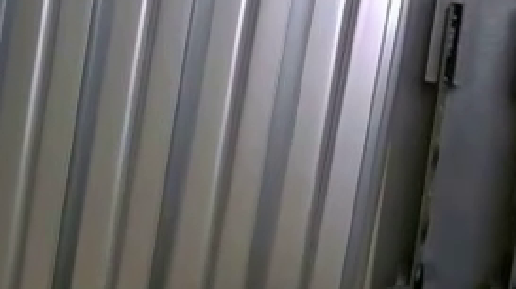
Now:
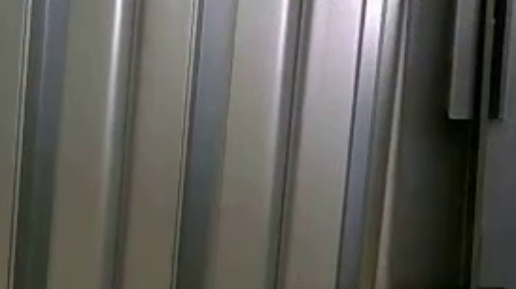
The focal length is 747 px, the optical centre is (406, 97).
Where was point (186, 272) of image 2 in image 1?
[270, 162]
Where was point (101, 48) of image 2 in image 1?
[232, 27]
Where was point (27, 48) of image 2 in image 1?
[189, 23]
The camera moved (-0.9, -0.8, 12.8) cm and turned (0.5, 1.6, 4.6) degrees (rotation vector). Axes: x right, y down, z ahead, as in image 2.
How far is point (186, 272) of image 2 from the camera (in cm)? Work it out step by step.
In image 1: (270, 162)
Lens distortion: small
Corrected for the turn = (270, 162) rotated by (-0.5, -1.6, -4.6) degrees = (254, 181)
Shift in y = 181 − 272 = -91 px
Pixels from centre = 181 − 97 = 84 px
Depth = (focal length × move down − pixels from centre × move ahead) ÷ shift = (747 × (-0.8) − 84 × 12.8) ÷ (-91) = (-597.6 − 1075.2) ÷ (-91) = -1672.8 ÷ (-91) = 18.4 cm
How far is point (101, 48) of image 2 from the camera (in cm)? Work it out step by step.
In image 1: (232, 27)
Lens distortion: small
Corrected for the turn = (232, 27) rotated by (-0.5, -1.6, -4.6) degrees = (205, 48)
Shift in x = 205 − 101 = 104 px
Pixels from centre = 205 − 406 = -201 px
Depth = (focal length × move right − pixels from centre × move ahead) ÷ shift = (747 × (-0.9) − (-201) × 12.8) ÷ 104 = (-672.3 − (-2572.8)) ÷ 104 = 1900.5 ÷ 104 = 18.3 cm
